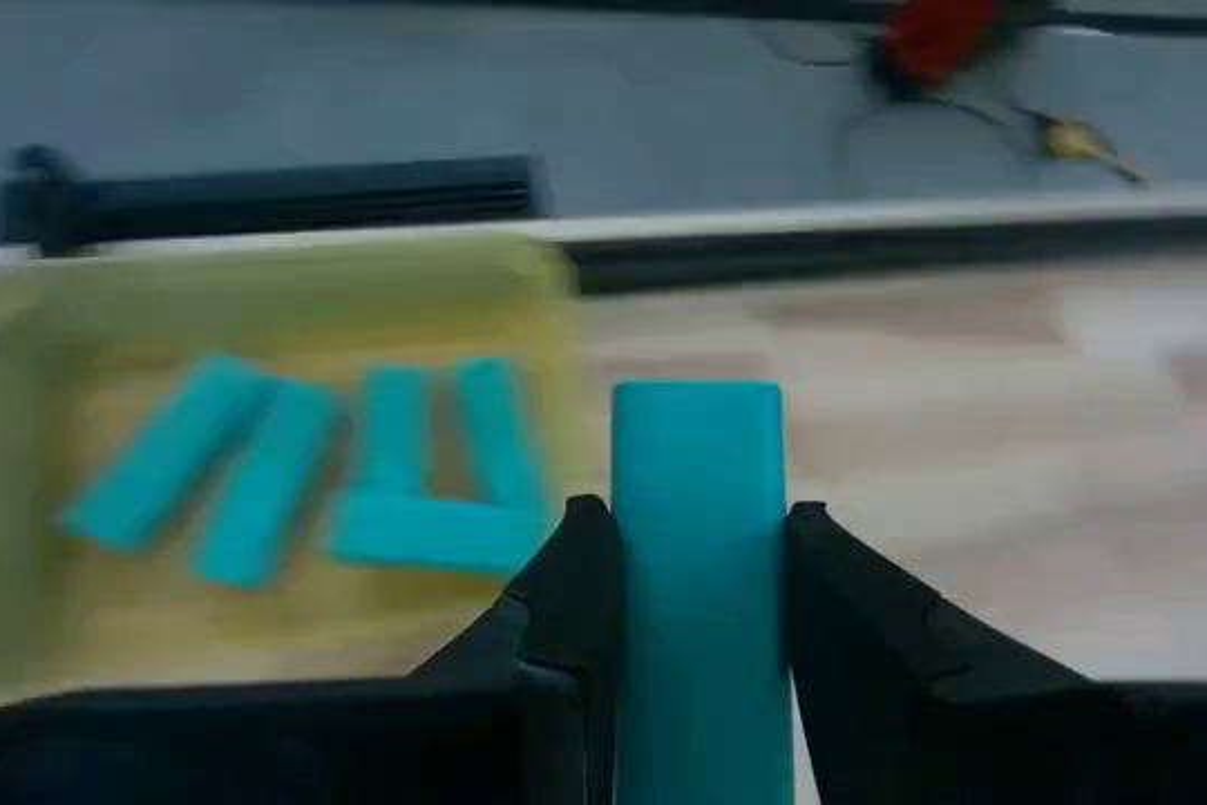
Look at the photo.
Query: From the cyan block at (130, 499), is the yellow bin at (65, 338) down or up in the frame?
Result: up
Query: Is the cyan block at (130, 499) under 1 cm wide?
Result: No.
